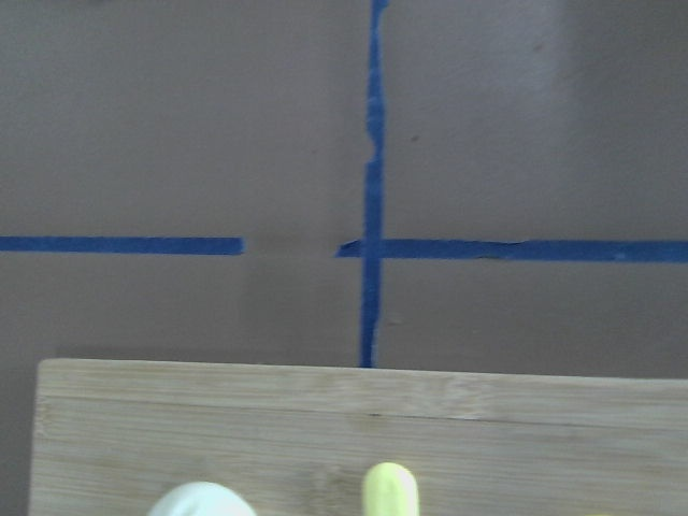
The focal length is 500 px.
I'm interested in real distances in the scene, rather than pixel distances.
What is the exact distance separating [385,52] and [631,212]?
0.15 metres

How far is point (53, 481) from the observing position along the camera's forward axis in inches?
10.42

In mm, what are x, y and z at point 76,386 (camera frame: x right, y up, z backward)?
(-145, -70, -269)

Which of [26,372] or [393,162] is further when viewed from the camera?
[26,372]

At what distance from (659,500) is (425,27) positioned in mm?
241

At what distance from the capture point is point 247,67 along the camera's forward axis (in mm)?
285

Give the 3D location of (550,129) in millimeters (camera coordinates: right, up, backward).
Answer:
(99, 61, -239)

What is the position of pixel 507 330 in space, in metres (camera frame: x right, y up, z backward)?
(0.076, -0.035, -0.233)

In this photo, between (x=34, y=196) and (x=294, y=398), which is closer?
(x=294, y=398)

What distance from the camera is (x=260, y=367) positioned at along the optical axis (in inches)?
9.72

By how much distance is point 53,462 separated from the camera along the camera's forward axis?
0.27 m

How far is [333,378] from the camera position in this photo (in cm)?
23.4

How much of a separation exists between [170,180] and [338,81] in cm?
11.2

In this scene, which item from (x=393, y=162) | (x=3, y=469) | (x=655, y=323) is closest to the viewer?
(x=655, y=323)

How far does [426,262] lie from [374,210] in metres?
0.04

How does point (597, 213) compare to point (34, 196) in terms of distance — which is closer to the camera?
point (597, 213)

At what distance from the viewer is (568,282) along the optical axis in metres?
0.23

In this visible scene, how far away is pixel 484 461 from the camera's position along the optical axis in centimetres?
21.2

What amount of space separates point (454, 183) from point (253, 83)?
129 millimetres

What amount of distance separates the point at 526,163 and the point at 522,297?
6.4 cm

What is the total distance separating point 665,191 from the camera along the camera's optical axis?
22.4 centimetres

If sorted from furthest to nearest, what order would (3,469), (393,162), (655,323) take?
(3,469) → (393,162) → (655,323)

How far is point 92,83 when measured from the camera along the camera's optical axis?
1.021 ft
